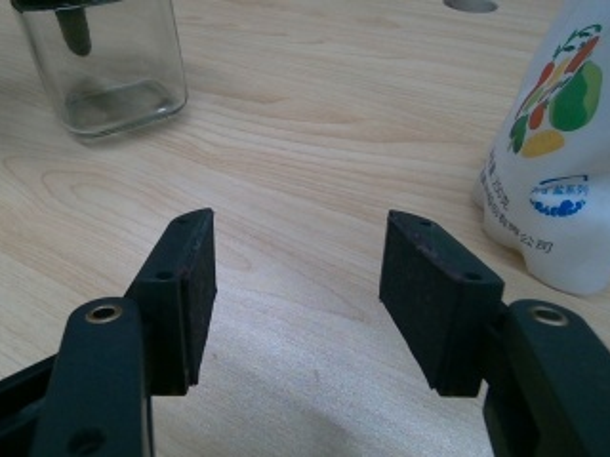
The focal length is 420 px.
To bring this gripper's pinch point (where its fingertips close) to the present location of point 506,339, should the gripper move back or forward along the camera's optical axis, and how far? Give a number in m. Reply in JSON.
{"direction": "back", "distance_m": 0.042}

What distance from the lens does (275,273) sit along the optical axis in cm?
16.7

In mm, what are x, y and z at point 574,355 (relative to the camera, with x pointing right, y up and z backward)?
(38, -18, -62)

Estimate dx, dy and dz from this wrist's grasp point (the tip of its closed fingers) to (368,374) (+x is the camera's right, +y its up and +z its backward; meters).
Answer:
(0.023, -0.042, -0.028)

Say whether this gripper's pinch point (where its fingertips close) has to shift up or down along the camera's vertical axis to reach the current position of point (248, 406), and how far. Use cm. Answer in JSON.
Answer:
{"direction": "down", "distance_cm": 5.0}

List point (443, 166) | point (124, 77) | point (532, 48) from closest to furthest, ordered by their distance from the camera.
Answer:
point (124, 77)
point (443, 166)
point (532, 48)

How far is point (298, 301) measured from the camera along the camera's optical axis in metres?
0.159

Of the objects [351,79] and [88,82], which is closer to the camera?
[88,82]

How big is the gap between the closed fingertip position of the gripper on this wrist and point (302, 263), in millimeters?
60

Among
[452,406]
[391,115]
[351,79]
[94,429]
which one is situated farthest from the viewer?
[351,79]

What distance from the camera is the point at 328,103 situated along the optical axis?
266 millimetres

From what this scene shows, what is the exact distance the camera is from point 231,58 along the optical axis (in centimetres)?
30.7

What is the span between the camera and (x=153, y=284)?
0.069 m

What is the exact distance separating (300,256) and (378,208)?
0.048 meters

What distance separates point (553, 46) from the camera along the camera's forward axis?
0.495 ft

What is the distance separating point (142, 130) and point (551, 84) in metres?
0.198

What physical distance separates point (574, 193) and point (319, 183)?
0.104 metres

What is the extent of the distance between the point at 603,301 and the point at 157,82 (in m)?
0.223

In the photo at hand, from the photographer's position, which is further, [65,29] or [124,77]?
[124,77]

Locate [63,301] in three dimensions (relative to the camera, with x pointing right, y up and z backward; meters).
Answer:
(-0.092, -0.028, -0.150)

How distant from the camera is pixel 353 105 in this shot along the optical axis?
26.6cm

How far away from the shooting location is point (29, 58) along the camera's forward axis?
29.6cm

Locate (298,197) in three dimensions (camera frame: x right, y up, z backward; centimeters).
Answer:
(-0.4, 1.5, -20.1)

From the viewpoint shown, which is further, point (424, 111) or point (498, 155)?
point (424, 111)

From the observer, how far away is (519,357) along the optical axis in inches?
2.58

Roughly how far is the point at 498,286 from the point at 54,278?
15.7 cm

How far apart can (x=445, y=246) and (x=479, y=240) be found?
0.112m
